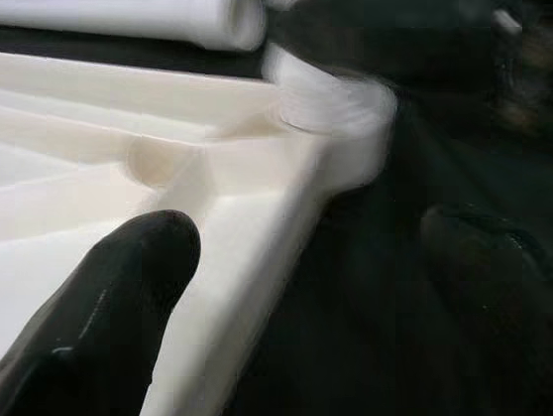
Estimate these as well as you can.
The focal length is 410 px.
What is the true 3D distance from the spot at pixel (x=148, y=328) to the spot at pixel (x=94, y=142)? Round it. roughly 0.16 metres
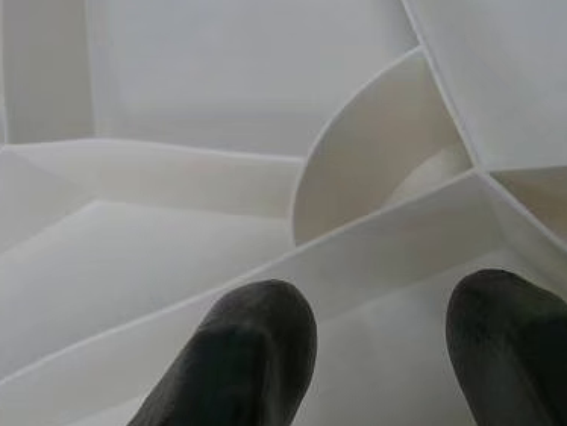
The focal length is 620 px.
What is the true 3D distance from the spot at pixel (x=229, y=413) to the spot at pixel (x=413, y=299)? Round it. roughly 0.07 metres
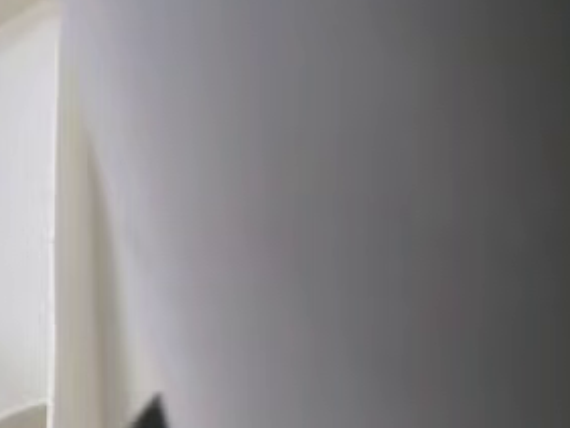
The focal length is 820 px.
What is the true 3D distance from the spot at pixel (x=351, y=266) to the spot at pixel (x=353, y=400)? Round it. roughly 0.01 metres
